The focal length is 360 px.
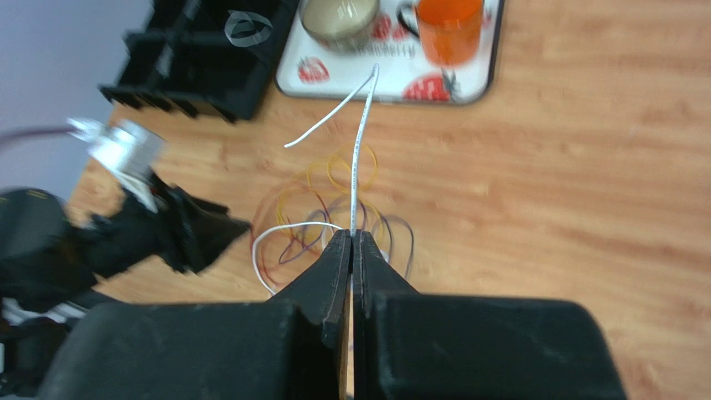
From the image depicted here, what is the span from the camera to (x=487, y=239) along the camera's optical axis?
0.452 m

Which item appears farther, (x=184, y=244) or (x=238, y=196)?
(x=238, y=196)

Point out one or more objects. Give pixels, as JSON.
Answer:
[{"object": "white cable", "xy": [355, 168]}]

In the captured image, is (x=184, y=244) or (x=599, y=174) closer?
(x=184, y=244)

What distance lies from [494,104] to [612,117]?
14.6 centimetres

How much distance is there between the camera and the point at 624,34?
19.09 inches

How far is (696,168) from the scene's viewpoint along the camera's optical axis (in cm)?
41.1

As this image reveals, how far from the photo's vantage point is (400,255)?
0.478 meters

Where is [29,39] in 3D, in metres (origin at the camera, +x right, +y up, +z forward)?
(-0.587, 0.291, 0.649)

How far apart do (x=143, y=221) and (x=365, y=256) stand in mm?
299

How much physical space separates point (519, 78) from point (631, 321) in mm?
335

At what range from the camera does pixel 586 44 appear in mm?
495

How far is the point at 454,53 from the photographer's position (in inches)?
20.05

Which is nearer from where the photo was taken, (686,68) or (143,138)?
(143,138)

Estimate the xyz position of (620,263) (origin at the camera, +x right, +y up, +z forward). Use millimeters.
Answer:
(306, -74, 402)

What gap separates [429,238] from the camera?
1.554 ft

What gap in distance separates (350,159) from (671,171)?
15.71 inches

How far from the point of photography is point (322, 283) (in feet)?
0.293
